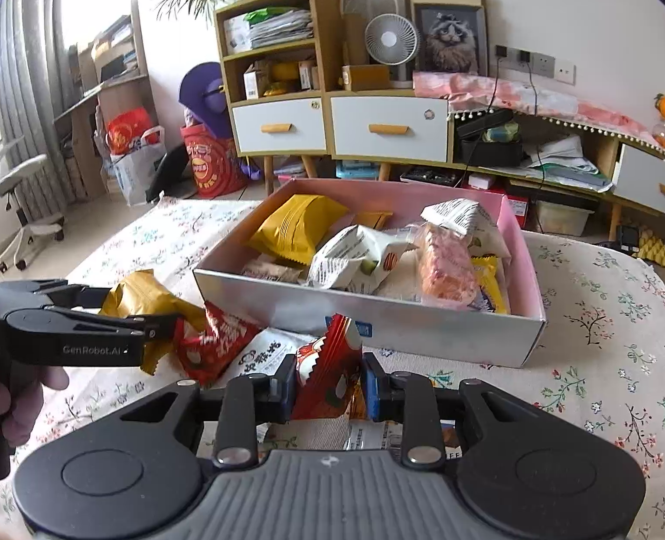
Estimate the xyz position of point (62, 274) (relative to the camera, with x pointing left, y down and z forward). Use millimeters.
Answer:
(1191, 3, 1056)

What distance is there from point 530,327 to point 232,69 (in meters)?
1.243

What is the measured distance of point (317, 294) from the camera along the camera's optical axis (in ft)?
0.671

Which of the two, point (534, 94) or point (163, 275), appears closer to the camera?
point (163, 275)

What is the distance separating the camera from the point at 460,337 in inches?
7.43

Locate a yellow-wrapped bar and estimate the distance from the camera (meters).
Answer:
(490, 282), 0.227 meters

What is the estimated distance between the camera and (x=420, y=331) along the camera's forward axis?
19.6 centimetres

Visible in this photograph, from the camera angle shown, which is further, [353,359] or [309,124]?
[309,124]

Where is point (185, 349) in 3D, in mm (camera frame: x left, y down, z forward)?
(95, 51, 189)

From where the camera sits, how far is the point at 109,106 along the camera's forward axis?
1304 mm

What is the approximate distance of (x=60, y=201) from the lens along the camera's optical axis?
1.664m

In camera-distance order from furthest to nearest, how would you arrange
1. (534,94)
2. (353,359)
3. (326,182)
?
(534,94) → (326,182) → (353,359)

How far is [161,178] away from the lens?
1.360 metres

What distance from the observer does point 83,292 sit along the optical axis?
21.5 centimetres

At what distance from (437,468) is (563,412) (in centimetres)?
17.6

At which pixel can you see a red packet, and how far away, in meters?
[327,369], 0.117 meters

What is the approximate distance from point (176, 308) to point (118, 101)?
186.3cm

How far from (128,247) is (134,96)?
1.662m

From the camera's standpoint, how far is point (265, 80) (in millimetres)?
1040
